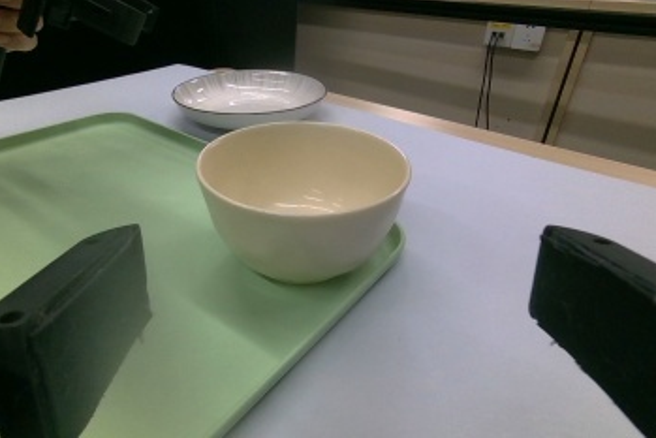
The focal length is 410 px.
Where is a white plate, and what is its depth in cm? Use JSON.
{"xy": [234, 98], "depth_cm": 53.1}
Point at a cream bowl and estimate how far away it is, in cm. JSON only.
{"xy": [303, 179], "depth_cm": 29.3}
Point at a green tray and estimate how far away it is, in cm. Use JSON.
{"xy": [8, 198], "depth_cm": 31.6}
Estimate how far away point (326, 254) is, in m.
0.207
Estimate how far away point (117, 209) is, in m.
0.303
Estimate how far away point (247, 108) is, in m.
0.504
